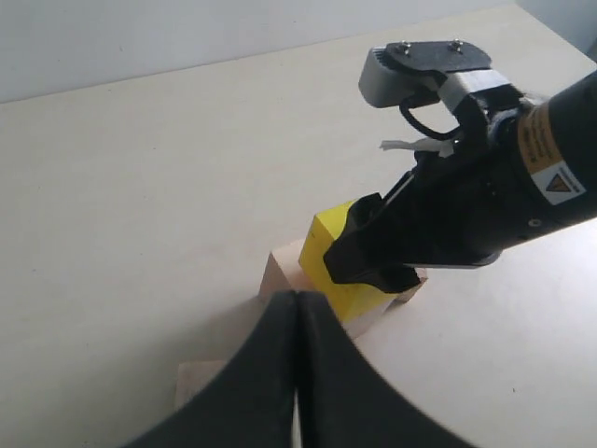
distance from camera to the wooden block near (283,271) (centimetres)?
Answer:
37.0cm
